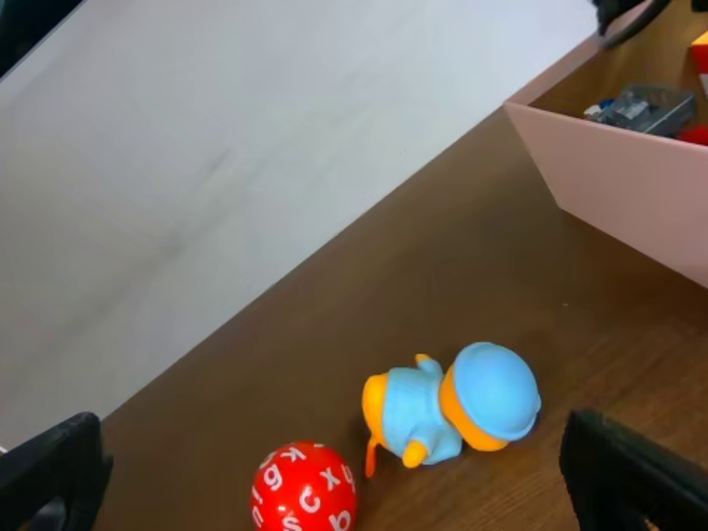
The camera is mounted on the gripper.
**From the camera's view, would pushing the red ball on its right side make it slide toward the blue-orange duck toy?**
no

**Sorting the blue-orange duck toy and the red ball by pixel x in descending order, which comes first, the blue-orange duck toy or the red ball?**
the blue-orange duck toy

